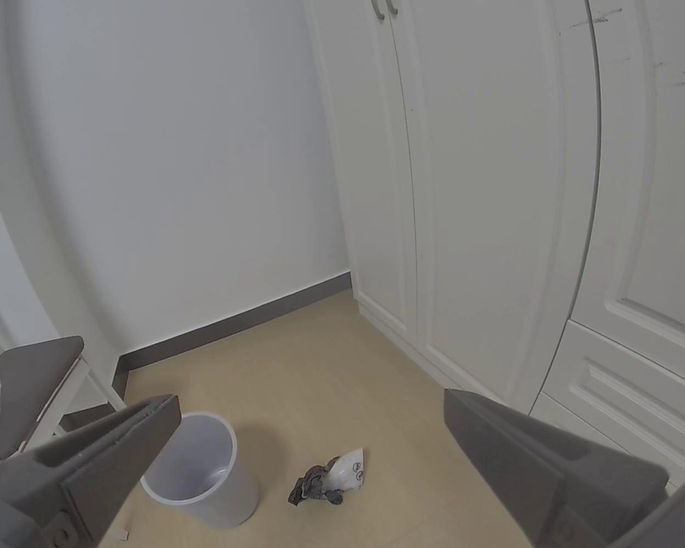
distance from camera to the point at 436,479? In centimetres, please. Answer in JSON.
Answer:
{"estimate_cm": 61}
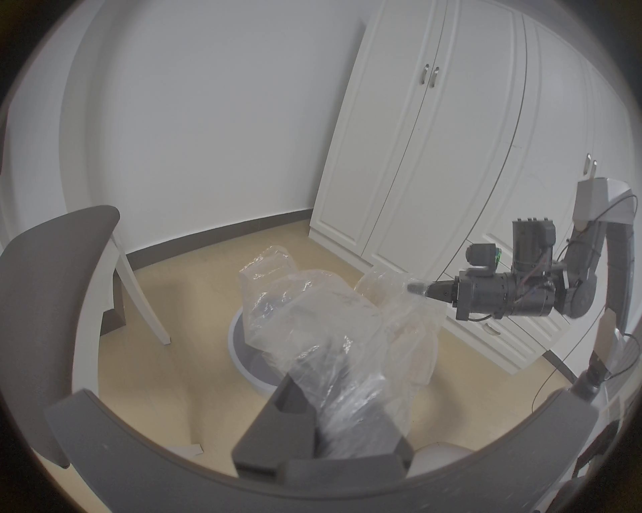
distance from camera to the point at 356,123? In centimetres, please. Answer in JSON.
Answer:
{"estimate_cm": 71}
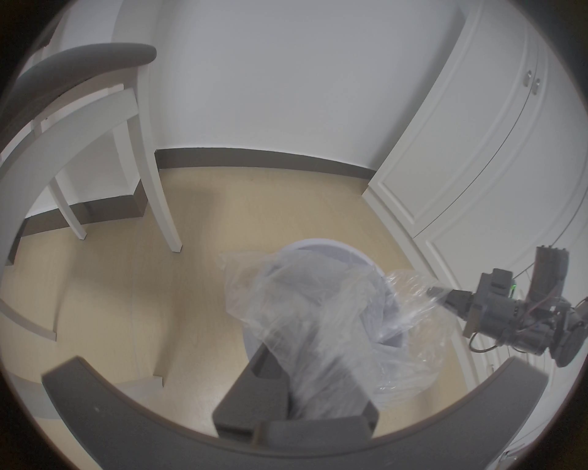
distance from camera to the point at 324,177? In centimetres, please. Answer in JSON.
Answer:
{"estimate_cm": 90}
